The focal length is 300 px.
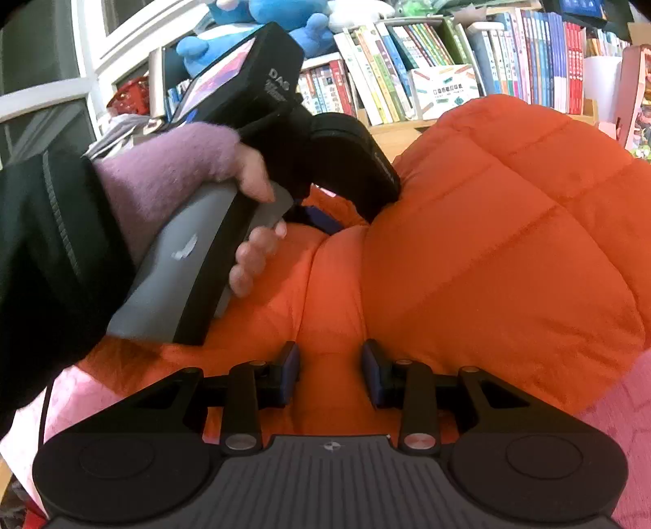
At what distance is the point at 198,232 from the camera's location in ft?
0.36

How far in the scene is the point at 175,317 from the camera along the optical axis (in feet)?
0.33

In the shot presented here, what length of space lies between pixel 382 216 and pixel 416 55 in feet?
1.52

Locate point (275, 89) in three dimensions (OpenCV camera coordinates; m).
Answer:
(-0.024, -0.084, 0.112)

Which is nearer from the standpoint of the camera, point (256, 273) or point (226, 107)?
point (226, 107)

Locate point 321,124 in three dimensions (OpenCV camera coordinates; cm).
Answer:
(-0.5, -7.8, 13.8)

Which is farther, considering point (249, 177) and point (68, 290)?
point (249, 177)

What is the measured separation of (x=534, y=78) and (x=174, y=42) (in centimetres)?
84.6

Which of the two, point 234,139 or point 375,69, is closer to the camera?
point 234,139

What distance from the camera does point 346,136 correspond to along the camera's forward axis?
5.47 inches

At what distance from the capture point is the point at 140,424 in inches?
2.16

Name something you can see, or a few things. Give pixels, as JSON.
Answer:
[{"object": "jacket", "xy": [509, 264]}]

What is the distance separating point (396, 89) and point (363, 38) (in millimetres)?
120

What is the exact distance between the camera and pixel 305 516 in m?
0.04

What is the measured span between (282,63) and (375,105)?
460mm

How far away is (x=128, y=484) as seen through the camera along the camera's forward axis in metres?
0.04

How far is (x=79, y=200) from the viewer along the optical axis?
0.07 m

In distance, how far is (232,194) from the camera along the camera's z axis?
0.12m
